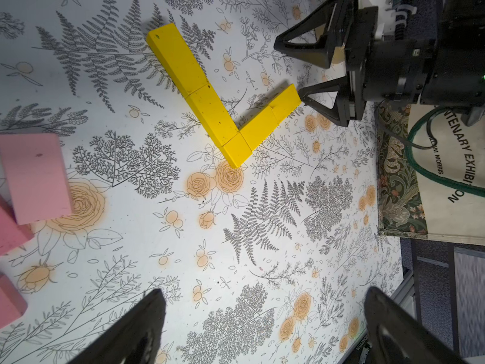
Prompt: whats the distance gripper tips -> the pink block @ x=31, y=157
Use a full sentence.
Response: The Euclidean distance from the gripper fingertips to the pink block @ x=31, y=157 is 7.3 in.

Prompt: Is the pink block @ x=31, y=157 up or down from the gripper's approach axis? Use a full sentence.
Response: To aim directly at the pink block @ x=31, y=157, the end effector must shift, in its own frame, up.

